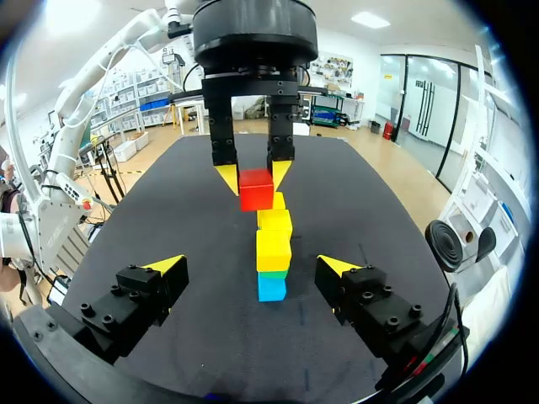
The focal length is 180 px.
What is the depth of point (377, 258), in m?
0.224
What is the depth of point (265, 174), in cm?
17.7
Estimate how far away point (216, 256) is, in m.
0.241
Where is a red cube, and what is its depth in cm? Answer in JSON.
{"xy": [255, 181], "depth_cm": 16.7}
